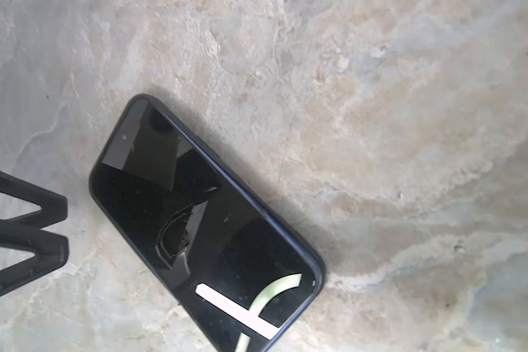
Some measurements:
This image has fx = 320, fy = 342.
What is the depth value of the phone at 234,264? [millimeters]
179 mm.

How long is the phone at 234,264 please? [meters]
0.152 m.

